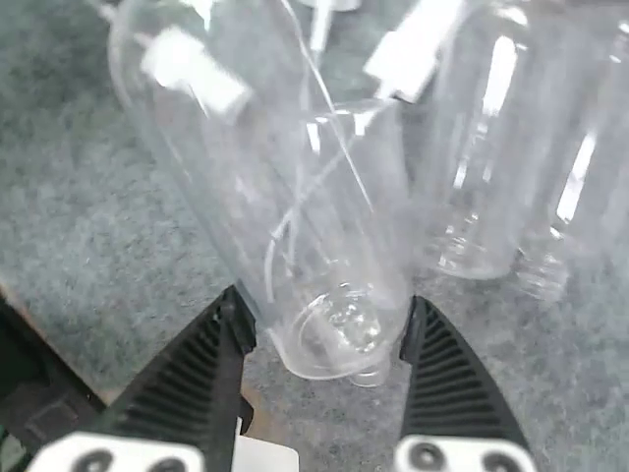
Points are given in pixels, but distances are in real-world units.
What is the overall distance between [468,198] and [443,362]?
0.360ft

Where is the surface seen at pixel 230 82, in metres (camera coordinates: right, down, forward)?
(-0.036, -0.059, 0.171)

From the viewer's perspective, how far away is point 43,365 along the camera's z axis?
0.627ft

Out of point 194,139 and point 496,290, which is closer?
point 194,139

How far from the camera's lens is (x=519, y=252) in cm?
20.2

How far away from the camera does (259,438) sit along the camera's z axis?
0.681ft

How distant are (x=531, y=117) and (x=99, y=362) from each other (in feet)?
0.707

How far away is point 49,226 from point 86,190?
2.2cm

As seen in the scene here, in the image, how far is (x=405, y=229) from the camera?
0.194 metres

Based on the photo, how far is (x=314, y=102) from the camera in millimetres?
184

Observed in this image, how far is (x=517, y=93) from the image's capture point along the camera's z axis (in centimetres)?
19.0

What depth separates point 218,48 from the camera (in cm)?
17.5

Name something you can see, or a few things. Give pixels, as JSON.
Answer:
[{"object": "clear bottle", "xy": [314, 226]}]

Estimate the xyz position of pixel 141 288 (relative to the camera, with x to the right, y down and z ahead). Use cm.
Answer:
(-7.9, 2.2, 19.1)

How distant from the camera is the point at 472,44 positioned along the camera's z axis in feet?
0.606

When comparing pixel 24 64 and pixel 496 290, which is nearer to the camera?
pixel 24 64

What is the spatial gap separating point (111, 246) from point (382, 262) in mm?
115
